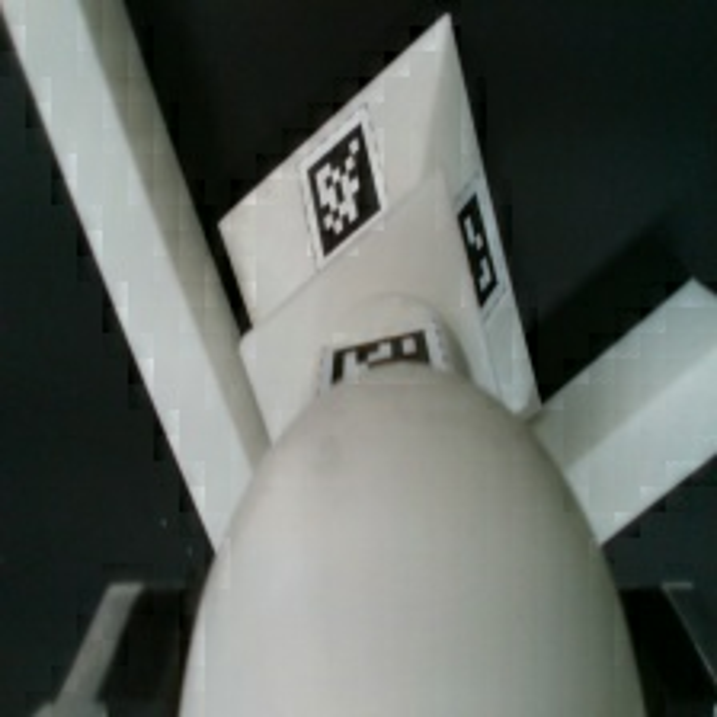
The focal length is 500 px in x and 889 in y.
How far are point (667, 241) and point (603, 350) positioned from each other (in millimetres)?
30

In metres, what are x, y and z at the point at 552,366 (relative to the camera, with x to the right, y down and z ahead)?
(0.070, 0.003, 0.188)

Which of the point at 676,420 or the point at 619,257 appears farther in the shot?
the point at 619,257

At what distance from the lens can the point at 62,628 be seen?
21.2cm

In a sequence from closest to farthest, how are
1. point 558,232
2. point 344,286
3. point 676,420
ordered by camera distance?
point 344,286, point 676,420, point 558,232

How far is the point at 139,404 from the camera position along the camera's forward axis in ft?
0.634

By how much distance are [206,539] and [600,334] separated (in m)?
0.158

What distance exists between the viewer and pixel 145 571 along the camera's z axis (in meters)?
0.206

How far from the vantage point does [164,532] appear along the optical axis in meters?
0.203

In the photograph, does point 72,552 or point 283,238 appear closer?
point 283,238

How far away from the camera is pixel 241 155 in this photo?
17.6 centimetres

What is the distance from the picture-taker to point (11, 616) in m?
0.211

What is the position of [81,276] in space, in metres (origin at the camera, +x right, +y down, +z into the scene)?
(-0.103, -0.016, 0.185)

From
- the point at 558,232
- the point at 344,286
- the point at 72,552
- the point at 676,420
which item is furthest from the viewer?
the point at 72,552

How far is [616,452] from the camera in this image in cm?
16.0

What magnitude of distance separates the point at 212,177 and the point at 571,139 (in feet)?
0.407

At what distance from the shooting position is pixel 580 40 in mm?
168

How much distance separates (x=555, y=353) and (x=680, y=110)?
0.200 ft

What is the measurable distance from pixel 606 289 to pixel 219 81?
14.2 cm

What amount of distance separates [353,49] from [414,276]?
70 millimetres

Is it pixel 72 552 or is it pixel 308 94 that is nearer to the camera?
pixel 308 94

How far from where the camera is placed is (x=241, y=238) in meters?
0.174

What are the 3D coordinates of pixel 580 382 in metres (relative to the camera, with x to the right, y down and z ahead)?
(0.079, 0.006, 0.183)
